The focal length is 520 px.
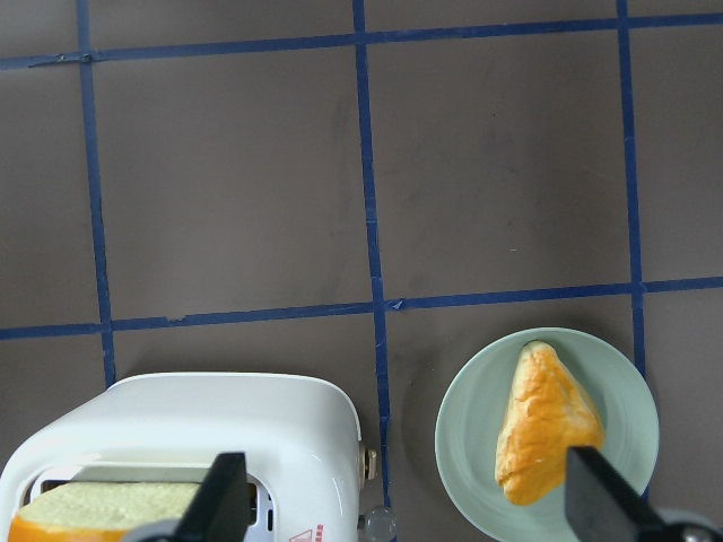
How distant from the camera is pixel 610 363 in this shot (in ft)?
1.527

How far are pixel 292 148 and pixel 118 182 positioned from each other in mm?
158

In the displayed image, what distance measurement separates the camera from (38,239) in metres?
0.466

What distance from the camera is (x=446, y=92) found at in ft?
1.535

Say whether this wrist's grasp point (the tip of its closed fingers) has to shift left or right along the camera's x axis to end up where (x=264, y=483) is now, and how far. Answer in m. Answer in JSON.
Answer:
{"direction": "left", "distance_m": 0.073}

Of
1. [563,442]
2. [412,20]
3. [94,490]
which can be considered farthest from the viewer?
[412,20]

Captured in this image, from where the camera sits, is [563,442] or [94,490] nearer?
[94,490]

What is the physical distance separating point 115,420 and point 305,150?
26.5cm

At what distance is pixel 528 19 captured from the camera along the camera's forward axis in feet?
1.530

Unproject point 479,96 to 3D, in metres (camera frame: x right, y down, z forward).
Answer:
(0.100, -0.154, 0.469)

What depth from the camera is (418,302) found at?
0.477 metres

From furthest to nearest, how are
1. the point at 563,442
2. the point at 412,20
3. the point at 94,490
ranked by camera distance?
the point at 412,20
the point at 563,442
the point at 94,490

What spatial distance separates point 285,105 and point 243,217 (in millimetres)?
106

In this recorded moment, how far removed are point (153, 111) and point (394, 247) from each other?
9.71 inches

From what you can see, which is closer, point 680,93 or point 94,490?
point 94,490

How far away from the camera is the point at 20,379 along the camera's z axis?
47.2 cm

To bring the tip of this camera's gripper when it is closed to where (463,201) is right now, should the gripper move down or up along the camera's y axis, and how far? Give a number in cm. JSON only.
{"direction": "up", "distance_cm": 12.0}

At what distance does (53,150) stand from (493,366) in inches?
17.21

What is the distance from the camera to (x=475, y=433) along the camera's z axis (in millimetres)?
478

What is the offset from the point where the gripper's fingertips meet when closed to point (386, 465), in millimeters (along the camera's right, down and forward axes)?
(6, 123, 321)

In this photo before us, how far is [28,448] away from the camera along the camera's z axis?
0.318 m

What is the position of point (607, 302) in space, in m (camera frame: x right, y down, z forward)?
(0.220, 0.032, 0.481)

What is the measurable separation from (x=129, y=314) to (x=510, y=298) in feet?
1.135

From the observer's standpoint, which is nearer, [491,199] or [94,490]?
[94,490]

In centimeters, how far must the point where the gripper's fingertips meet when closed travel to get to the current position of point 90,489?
23.2

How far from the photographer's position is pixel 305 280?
1.554 ft

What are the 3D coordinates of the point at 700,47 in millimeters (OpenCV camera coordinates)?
(303, -200, 472)
